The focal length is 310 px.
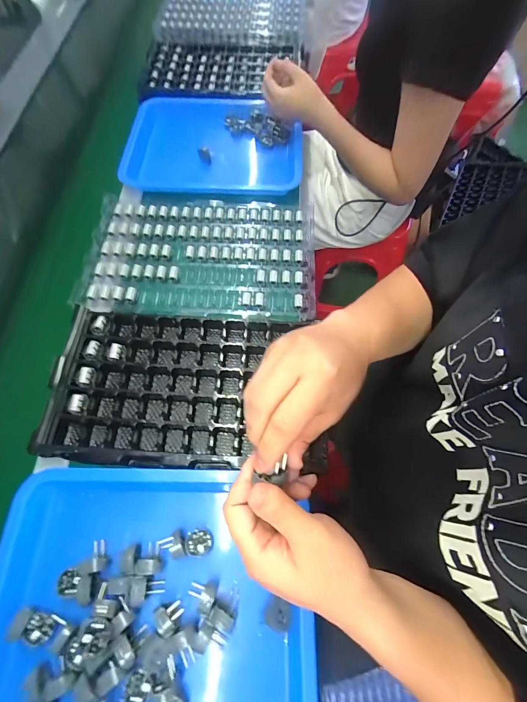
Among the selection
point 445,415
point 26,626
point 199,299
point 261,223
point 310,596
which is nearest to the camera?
point 310,596

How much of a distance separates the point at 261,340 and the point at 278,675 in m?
0.390

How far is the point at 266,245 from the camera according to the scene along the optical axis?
1.716 ft

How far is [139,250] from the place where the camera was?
519mm

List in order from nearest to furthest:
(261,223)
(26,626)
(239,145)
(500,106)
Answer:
(26,626) < (261,223) < (239,145) < (500,106)

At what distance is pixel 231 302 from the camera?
1.579 ft

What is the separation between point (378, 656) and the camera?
0.232 metres

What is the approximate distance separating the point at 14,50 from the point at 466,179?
1869 millimetres

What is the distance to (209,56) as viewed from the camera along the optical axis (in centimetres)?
73.4

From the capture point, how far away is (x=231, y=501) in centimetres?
24.2

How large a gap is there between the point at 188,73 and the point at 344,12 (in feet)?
3.296

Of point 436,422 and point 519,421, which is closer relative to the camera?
point 519,421

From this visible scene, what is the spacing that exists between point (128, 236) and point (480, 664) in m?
0.663

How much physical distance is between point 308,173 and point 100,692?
3.690 feet

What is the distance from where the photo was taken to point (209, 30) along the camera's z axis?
0.772 meters

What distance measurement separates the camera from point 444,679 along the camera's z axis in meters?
0.235

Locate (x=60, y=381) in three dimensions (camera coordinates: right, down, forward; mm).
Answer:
(-267, 40, 412)

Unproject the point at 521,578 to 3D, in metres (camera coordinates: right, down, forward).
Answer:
(0.168, 0.148, 0.204)

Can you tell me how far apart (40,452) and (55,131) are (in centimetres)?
194.1

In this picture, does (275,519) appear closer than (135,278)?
Yes

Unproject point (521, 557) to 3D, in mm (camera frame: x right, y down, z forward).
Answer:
(168, 135, 204)

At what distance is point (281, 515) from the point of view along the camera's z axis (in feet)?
0.714

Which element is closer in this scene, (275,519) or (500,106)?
(275,519)
